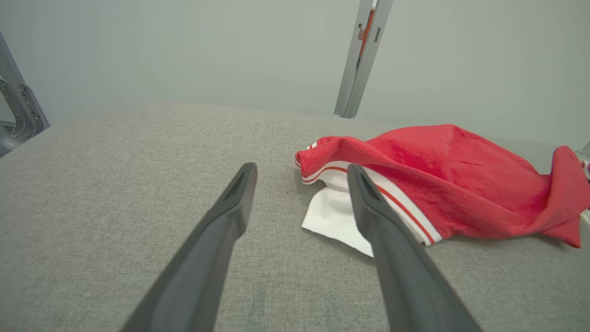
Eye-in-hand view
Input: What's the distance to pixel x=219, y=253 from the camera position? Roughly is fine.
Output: approximately 7 centimetres
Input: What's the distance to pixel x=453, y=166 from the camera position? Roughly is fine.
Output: approximately 23 centimetres
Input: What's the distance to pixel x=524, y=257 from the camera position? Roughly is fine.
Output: approximately 20 centimetres
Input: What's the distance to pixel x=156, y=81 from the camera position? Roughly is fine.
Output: approximately 65 centimetres
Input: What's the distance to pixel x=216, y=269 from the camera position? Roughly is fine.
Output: approximately 7 centimetres
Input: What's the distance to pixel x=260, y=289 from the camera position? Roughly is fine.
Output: approximately 16 centimetres
